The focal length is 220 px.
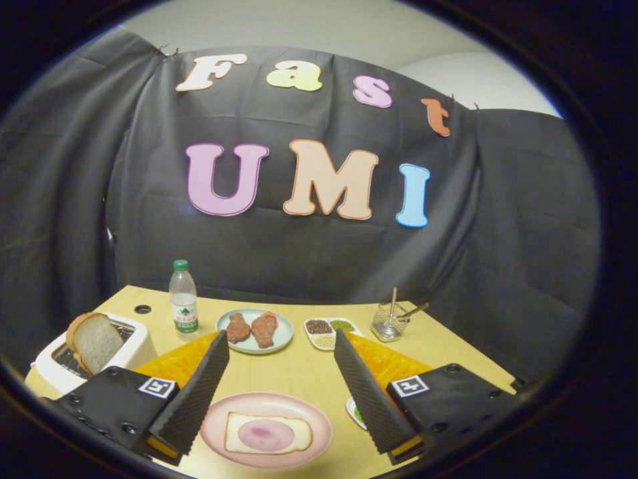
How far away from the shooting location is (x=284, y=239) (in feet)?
2.772

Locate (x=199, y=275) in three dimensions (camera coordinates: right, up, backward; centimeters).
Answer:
(-48.3, -16.5, -77.7)

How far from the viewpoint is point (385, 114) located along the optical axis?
0.861 meters

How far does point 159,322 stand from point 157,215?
0.504 metres

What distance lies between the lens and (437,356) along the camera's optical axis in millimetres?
474

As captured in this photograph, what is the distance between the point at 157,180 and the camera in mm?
676

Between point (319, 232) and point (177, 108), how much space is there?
0.926 m

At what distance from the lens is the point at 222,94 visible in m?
0.688

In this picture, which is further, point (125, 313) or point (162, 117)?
point (162, 117)

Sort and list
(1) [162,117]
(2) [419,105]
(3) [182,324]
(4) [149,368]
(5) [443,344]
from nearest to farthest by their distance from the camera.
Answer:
(4) [149,368], (3) [182,324], (5) [443,344], (1) [162,117], (2) [419,105]

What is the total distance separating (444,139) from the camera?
95.2 cm

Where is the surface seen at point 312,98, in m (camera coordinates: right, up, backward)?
(0.000, 0.715, -0.774)

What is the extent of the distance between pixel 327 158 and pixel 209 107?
1.928 ft

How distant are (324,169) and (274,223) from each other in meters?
0.314

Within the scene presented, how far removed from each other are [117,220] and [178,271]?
1.979 feet

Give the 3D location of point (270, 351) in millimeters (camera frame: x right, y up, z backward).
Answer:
(-105, -302, -440)

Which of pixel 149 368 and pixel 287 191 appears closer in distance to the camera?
pixel 149 368

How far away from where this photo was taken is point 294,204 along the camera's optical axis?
2.714 feet

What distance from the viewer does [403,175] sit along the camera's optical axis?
919mm

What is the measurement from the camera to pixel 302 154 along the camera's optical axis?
0.801 metres

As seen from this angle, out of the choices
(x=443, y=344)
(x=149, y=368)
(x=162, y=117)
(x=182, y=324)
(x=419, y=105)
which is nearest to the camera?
(x=149, y=368)

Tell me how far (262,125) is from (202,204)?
0.443m

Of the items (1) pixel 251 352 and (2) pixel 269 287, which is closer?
(1) pixel 251 352
